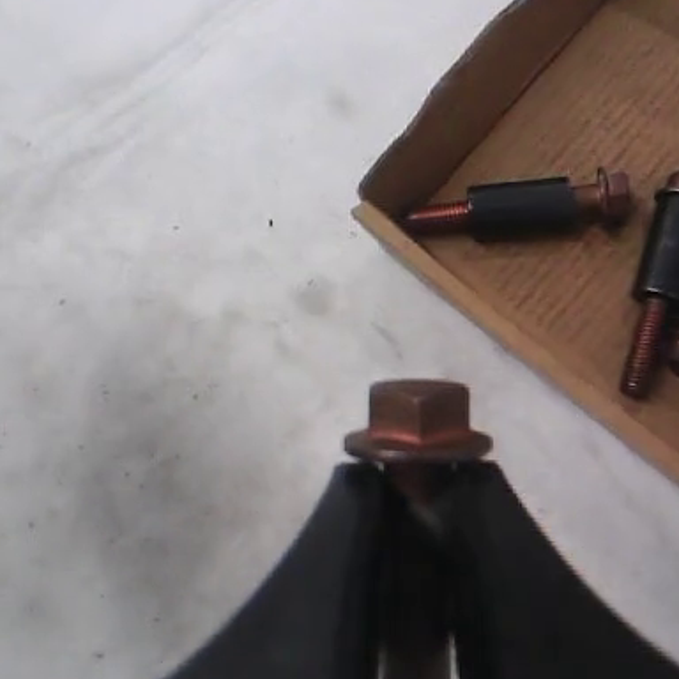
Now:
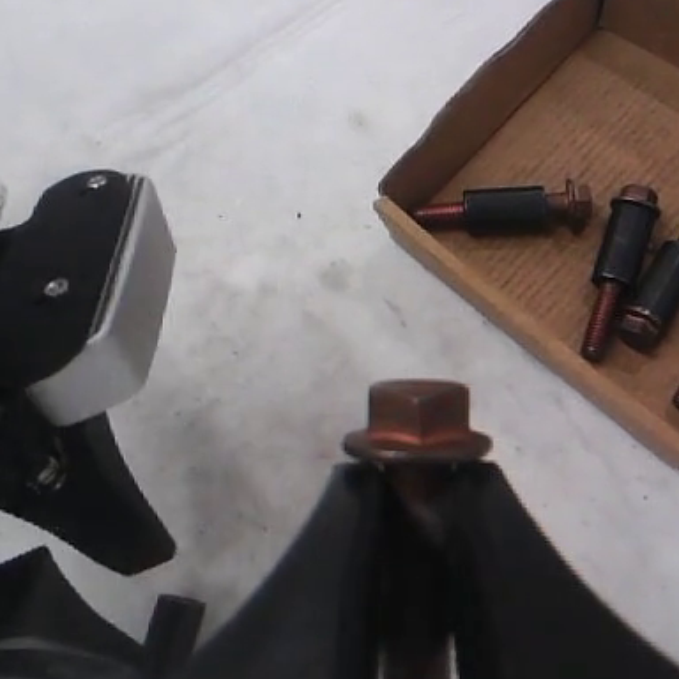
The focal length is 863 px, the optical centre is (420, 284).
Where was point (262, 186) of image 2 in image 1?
[226, 187]
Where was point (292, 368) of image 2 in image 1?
[264, 413]
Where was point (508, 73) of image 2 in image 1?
[519, 35]
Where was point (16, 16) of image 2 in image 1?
out of view
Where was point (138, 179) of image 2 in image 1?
moved
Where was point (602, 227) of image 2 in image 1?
[644, 226]
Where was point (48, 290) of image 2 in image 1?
moved
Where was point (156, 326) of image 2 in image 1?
moved
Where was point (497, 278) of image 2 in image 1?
[513, 295]
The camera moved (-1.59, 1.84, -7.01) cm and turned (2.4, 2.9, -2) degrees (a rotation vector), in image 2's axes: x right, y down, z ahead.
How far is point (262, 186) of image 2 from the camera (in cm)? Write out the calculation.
Match in image 1: (226, 187)
Lens distortion: small
Without the rotation = (226, 187) rotated by (-2.4, -2.9, 2) degrees = (183, 215)
Shift in x = 183 − 262 = -79 px
Pixels from centre = 183 − 420 = -237 px
Depth = (focal length × move right − pixels from centre × move ahead) / shift = (863 × (-1.59) − (-237) × (-7.01)) / (-79) = (-1372.17 − 1661.37) / (-79) = -3033.54 / (-79) = 38.4 cm
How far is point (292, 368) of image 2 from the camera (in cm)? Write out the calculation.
Match in image 1: (264, 413)
Lens distortion: small
Without the rotation = (264, 413) rotated by (-2.4, -2.9, 2) degrees = (212, 445)
Shift in x = 212 − 292 = -80 px
Pixels from centre = 212 − 420 = -208 px
Depth = (focal length × move right − pixels from centre × move ahead) / shift = (863 × (-1.59) − (-208) × (-7.01)) / (-80) = (-1372.17 − 1458.08) / (-80) = -2830.25 / (-80) = 35.4 cm
